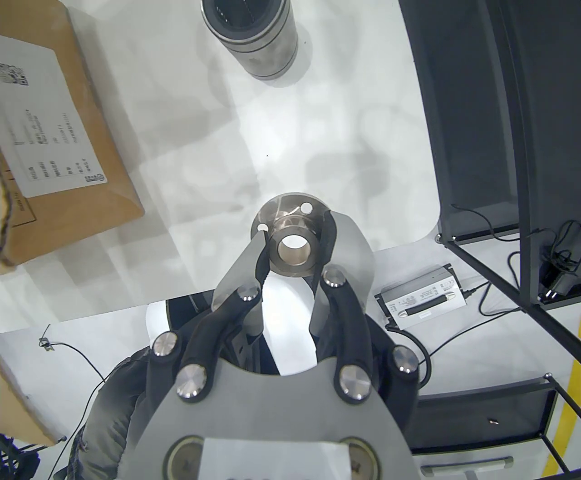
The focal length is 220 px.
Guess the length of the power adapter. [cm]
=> Looks like 25.9 cm.
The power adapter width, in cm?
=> Best guess: 14.4 cm.
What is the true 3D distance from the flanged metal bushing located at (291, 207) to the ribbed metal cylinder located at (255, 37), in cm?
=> About 9.9 cm.
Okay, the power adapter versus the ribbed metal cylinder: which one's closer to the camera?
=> It looks like the ribbed metal cylinder is nearer.
